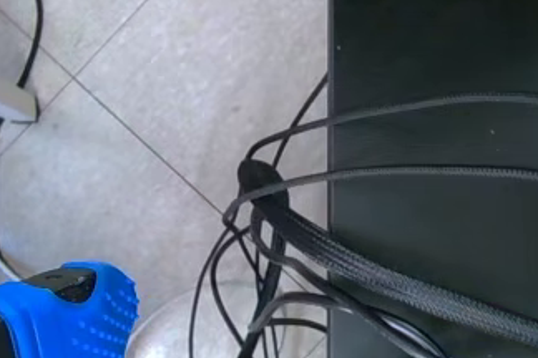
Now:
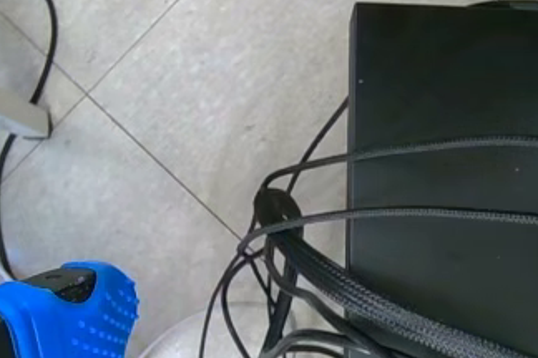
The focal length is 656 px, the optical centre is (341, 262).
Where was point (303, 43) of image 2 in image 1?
[288, 25]
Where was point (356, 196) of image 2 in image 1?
[336, 159]
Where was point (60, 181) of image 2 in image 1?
[49, 165]
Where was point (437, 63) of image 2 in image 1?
[413, 29]
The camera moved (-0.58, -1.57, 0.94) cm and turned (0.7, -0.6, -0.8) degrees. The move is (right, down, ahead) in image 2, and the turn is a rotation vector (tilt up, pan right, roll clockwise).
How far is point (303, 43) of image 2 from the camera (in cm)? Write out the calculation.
In image 1: (288, 25)
Lens distortion: small
With the camera's turn undone = (288, 25) rotated by (-0.7, 0.6, 0.8) degrees = (298, 34)
Parallax in y = 34 - 43 = -9 px, too small to triangulate
Depth ≈ 80.3 cm
